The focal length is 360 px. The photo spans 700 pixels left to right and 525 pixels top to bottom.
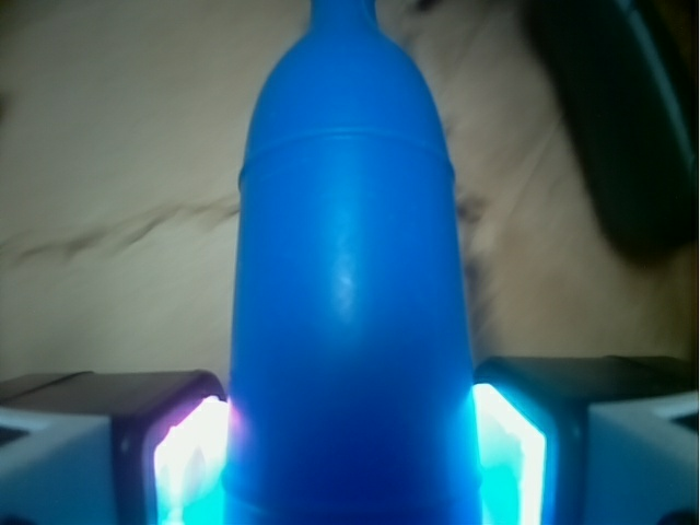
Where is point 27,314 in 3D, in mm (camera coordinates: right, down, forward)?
(-64, 10, 71)

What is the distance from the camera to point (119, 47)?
0.082m

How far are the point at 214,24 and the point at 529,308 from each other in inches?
3.94

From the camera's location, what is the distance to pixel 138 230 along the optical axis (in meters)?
0.076

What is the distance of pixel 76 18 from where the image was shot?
82mm

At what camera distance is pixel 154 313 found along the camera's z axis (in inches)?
2.89

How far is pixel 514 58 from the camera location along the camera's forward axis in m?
0.088

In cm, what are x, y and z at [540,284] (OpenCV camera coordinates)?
(4.7, 0.4, 7.9)

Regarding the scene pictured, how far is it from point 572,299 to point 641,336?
20 mm

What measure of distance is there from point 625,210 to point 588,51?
0.116 feet

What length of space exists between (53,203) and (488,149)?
99mm

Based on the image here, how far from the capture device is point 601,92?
0.073 m

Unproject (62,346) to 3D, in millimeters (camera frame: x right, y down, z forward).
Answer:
(-55, 16, 71)

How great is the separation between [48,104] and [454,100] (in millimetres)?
96

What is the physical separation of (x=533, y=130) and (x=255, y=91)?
68 millimetres

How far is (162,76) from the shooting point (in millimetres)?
82

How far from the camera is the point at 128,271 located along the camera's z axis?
75 millimetres

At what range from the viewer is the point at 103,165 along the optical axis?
0.255ft
